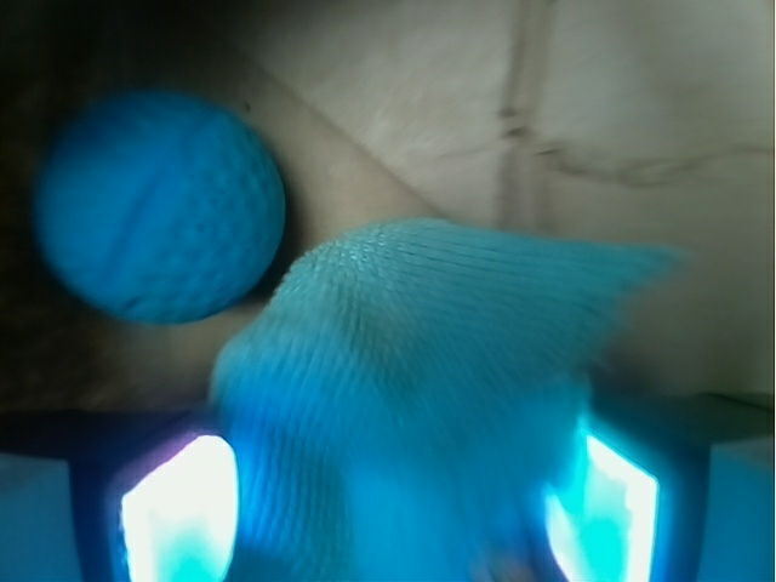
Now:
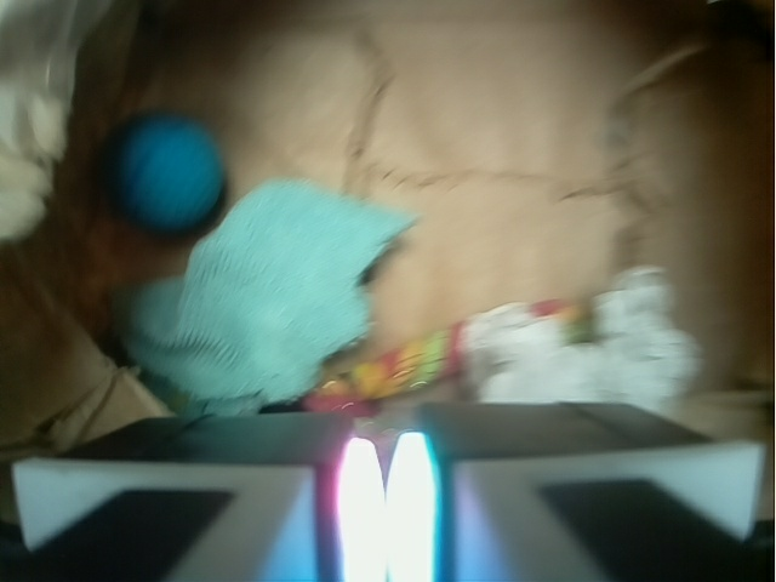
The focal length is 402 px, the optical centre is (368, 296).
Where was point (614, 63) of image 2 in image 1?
out of view
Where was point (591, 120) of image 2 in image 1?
out of view
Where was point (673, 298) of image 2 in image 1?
out of view
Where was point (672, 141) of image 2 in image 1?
out of view
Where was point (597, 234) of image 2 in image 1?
out of view
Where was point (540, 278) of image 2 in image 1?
out of view
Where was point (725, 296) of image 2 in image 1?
out of view
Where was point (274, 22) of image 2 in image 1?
out of view
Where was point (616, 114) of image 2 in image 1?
out of view
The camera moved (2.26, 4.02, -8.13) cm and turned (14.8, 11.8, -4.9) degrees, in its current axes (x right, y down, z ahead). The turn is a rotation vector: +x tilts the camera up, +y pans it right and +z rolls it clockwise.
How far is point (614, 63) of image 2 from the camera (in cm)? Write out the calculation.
Same point in image 1: out of view, so can't triangulate
Depth ≈ 14.0 cm
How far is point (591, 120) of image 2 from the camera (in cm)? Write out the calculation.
Same point in image 1: out of view, so can't triangulate
Depth ≈ 14.1 cm
